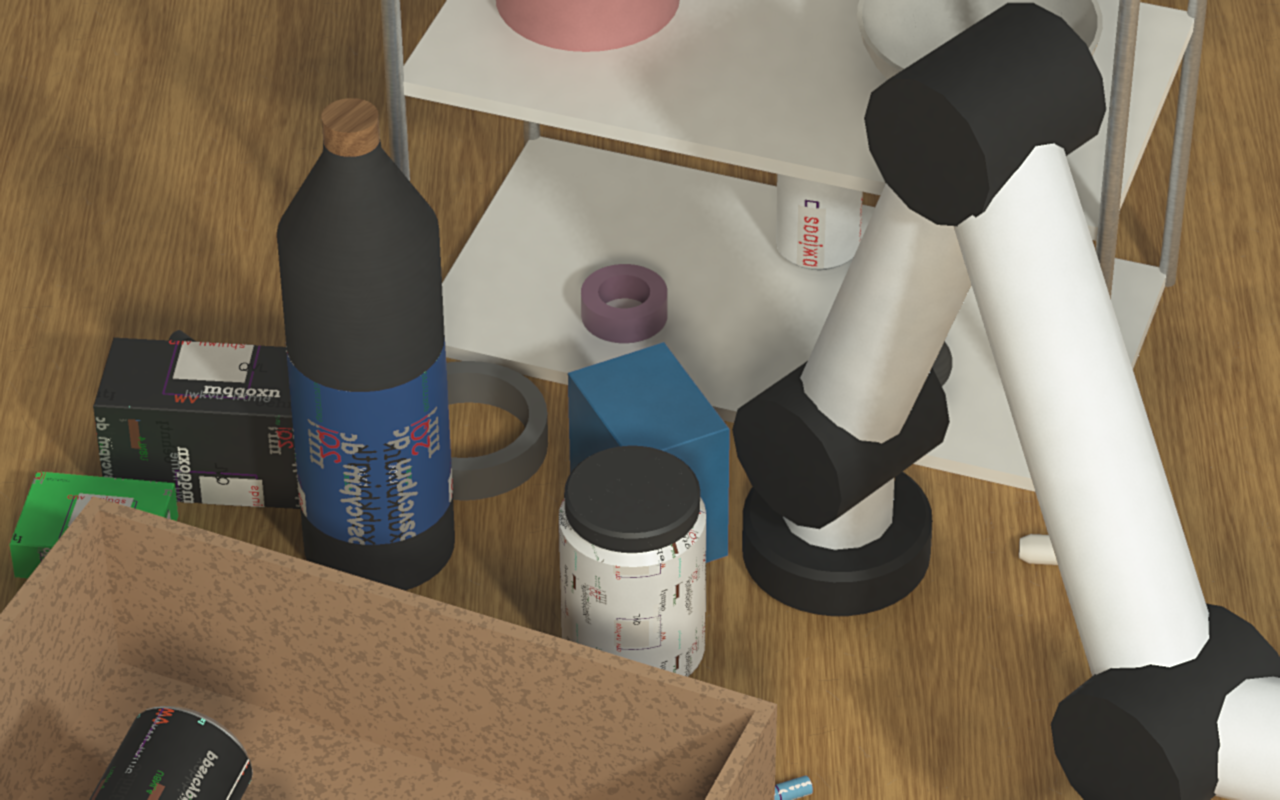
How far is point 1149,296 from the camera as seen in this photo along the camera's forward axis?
239.7 centimetres

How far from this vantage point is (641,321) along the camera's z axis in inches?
92.82

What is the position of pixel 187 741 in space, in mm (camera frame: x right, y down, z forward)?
(-224, 169, 1914)

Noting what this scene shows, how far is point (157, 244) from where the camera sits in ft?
8.057

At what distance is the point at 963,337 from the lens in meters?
2.369

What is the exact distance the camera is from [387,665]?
208.0 cm

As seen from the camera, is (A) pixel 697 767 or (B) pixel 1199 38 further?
(B) pixel 1199 38

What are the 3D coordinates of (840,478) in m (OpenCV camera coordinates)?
(0.110, 0.043, 2.121)

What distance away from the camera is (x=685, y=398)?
7.192 feet

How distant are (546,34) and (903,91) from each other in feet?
1.297

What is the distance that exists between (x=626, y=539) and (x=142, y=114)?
0.636 metres

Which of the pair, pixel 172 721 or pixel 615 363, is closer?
pixel 172 721

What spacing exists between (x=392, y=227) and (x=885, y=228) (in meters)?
0.265

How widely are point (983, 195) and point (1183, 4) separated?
77.9 centimetres

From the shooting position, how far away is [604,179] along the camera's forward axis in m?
2.487

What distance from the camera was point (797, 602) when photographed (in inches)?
86.51

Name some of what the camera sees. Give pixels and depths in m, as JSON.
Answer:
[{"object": "jar", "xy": [634, 558], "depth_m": 2.084}]

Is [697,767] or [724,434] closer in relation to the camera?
[697,767]
